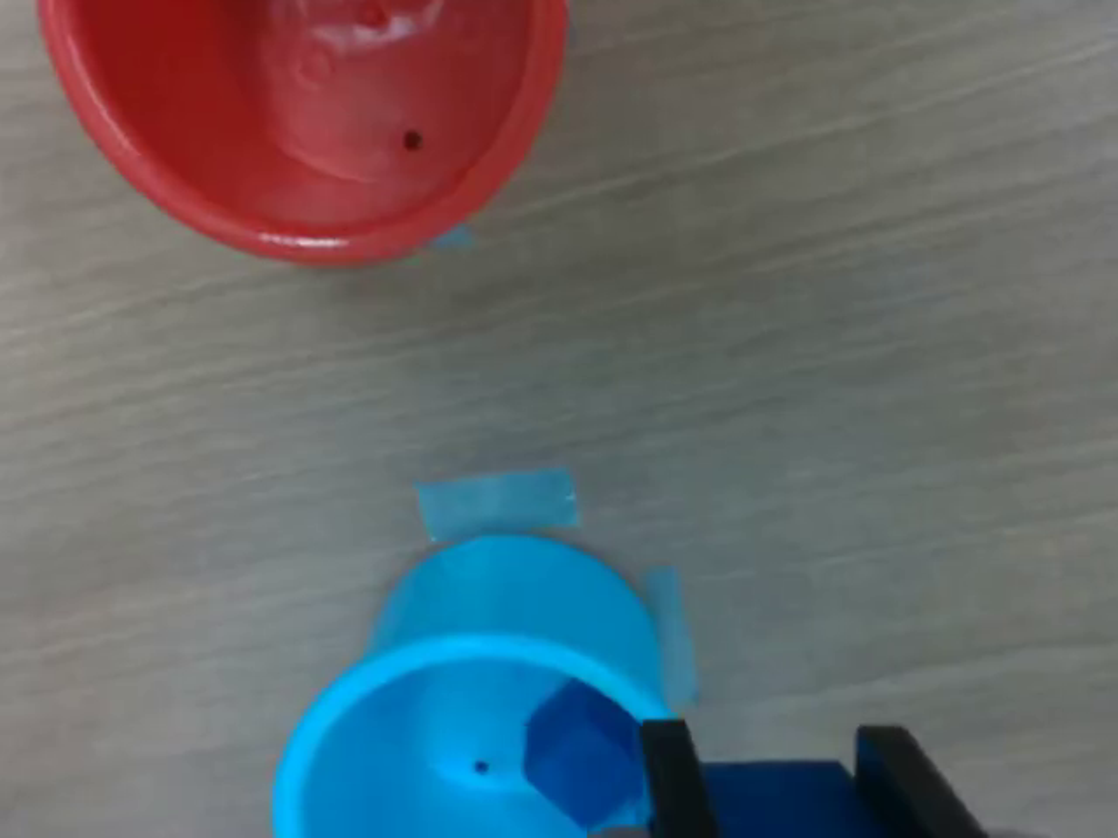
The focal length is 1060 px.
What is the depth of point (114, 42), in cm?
20.2
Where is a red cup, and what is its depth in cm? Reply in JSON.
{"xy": [320, 131], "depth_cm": 26.3}
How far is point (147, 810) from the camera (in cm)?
33.5
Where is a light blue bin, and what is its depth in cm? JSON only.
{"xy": [409, 749], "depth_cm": 30.4}
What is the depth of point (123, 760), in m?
0.330
